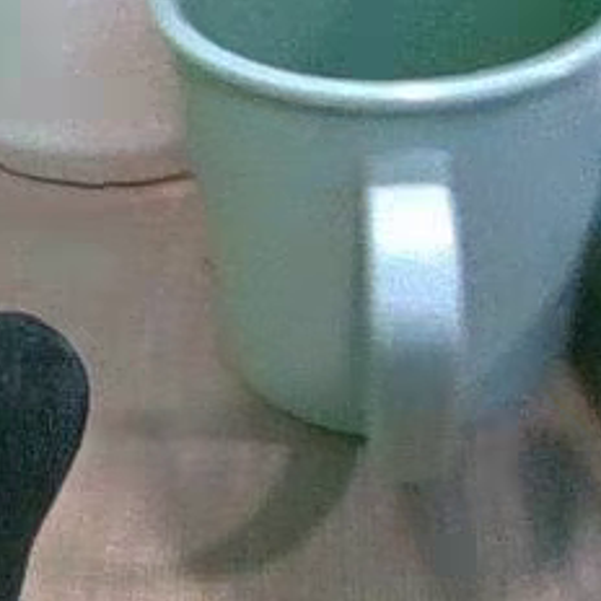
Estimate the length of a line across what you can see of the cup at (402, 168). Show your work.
Actual size ≈ 7.4 cm
Edges: (187, 114), (593, 217)
Apparent size = √((593 − 187)² + (217 − 114)²) = 419 px
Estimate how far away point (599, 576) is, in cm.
18.2
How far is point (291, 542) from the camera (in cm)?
19.1
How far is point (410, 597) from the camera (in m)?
0.182
